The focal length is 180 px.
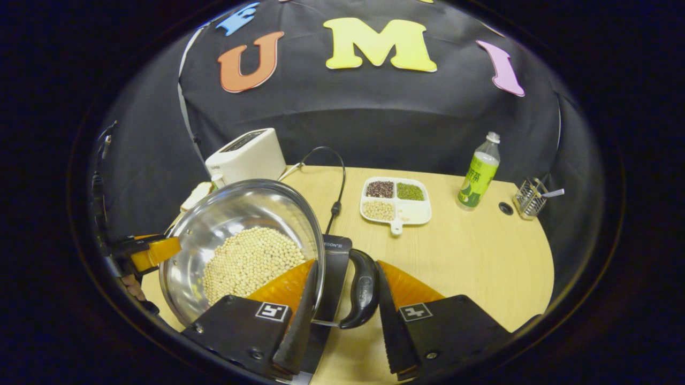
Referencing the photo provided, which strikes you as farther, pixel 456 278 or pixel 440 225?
pixel 440 225

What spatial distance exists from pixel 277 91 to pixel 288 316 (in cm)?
68.0

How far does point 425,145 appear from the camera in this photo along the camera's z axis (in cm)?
53.5

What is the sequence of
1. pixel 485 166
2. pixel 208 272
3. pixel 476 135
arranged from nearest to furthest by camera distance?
1. pixel 208 272
2. pixel 485 166
3. pixel 476 135

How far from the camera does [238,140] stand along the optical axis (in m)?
0.40

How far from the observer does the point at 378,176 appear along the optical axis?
48.1 centimetres

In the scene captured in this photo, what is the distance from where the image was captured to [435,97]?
41.0 cm

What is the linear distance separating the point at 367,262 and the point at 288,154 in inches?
25.28

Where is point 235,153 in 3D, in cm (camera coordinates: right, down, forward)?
(-23.5, -10.7, 30.7)

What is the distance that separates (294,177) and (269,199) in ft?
1.02

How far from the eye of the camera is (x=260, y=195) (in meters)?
0.22

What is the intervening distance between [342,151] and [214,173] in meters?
0.44

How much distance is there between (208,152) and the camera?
25.39 inches

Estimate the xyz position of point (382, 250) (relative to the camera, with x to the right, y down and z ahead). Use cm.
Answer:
(7.1, 11.1, 29.6)

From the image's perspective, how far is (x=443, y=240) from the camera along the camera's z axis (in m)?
0.29

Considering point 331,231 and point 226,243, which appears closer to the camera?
point 226,243

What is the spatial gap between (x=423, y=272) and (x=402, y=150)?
0.47 m

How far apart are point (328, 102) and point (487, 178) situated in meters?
0.53

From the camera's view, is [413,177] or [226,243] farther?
[413,177]

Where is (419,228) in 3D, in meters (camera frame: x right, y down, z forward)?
(0.156, 0.072, 0.327)

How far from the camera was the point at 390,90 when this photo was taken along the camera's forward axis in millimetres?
436

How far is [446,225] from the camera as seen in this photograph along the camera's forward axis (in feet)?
1.05

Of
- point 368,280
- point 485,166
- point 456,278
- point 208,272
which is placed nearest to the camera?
point 368,280
